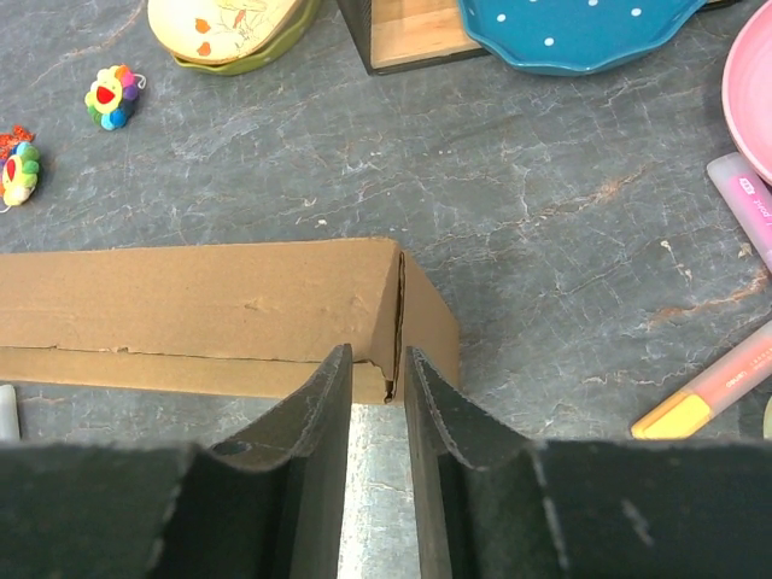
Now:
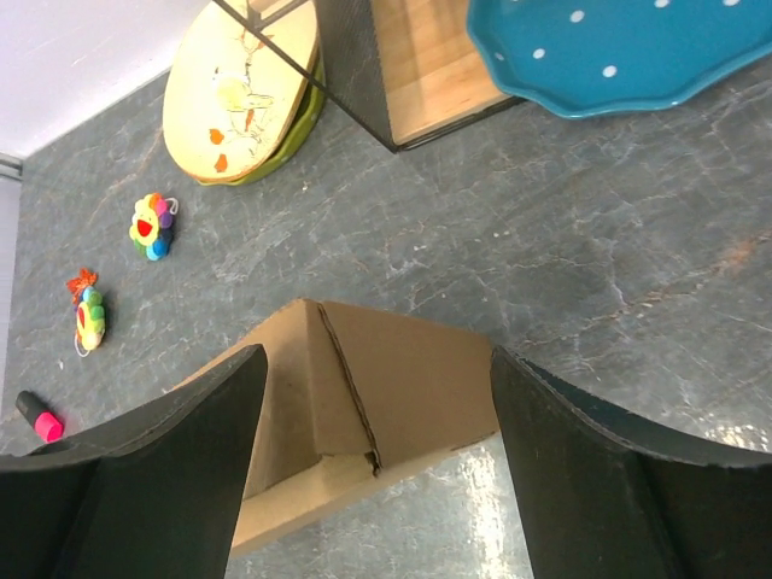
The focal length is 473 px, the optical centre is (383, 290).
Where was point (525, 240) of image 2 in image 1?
[462, 159]
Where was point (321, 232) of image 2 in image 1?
[289, 129]
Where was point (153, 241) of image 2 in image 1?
[112, 110]
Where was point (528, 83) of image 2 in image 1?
[490, 36]
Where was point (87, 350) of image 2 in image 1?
[8, 205]
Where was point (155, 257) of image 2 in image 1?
[110, 126]
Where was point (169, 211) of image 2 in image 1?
[136, 85]
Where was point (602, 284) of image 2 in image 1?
[514, 198]
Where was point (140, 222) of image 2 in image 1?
[101, 89]
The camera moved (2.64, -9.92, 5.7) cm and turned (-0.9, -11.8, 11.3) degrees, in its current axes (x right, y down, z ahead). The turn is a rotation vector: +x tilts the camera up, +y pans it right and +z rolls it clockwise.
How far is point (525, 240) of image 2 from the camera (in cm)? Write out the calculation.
In image 1: (462, 159)
Lens distortion: small
Corrected for the turn = (462, 159) rotated by (0.9, 11.8, -11.3) degrees = (537, 120)
Disparity in y = 120 - 240 = -120 px
Pixels from centre = 120 - 290 = -170 px
Depth = (focal length · move down - pixels from centre · move ahead) / disparity = (473 · (-9.92) - (-170) · 5.7) / (-120) = (-4692.16 - (-969)) / (-120) = -3723.16 / (-120) = 31.0 cm
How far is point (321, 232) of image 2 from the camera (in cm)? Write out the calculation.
In image 1: (289, 129)
Lens distortion: small
Corrected for the turn = (289, 129) rotated by (0.9, 11.8, -11.3) degrees = (357, 137)
Disparity in y = 137 - 232 = -95 px
Pixels from centre = 137 - 290 = -153 px
Depth = (focal length · move down - pixels from centre · move ahead) / disparity = (473 · (-9.92) - (-153) · 5.7) / (-95) = (-4692.16 - (-872.1)) / (-95) = -3820.06 / (-95) = 40.2 cm
